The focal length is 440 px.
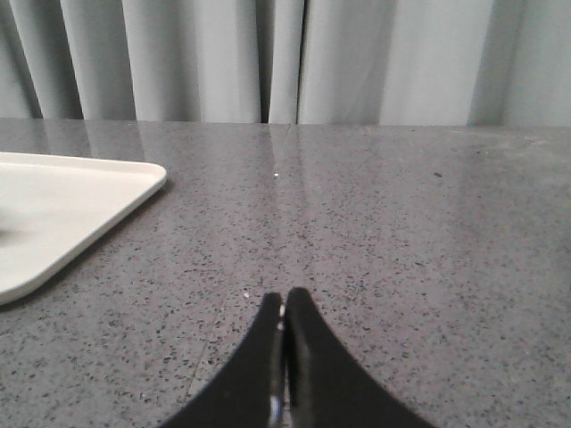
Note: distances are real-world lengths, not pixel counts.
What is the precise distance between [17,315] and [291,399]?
220mm

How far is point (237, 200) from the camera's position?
1.291ft

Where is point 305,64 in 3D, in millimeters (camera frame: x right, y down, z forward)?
(31, -189, 599)

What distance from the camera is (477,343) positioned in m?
0.228

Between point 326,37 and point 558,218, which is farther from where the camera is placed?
point 326,37

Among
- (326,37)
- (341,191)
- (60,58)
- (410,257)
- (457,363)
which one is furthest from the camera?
(60,58)

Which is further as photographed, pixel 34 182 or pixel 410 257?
pixel 34 182

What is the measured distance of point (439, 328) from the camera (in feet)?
0.784

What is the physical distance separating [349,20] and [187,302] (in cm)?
45.9

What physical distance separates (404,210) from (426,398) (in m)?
0.194

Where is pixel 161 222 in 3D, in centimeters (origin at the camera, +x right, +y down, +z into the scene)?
(-9.8, 1.5, 35.5)

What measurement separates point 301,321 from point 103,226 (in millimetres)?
265

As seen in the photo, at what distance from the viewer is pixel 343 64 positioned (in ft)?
1.980

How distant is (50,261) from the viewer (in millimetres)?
277

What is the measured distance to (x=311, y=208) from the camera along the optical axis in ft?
1.237

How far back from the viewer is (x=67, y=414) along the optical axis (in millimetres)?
193

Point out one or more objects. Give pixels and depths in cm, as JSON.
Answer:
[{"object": "plate", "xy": [62, 215], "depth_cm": 36.2}]

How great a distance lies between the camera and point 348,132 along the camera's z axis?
1.922ft
